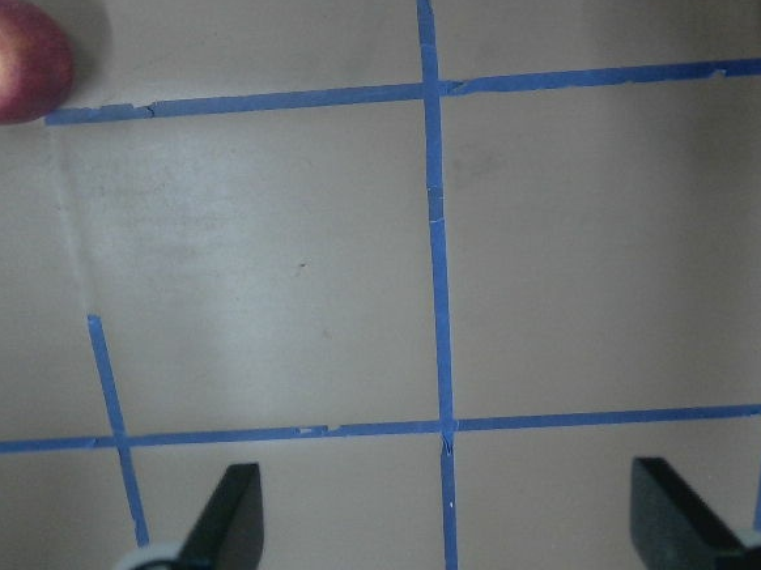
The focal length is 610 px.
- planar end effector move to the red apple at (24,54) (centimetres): left: 22 and up: 15
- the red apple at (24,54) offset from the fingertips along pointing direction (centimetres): 18
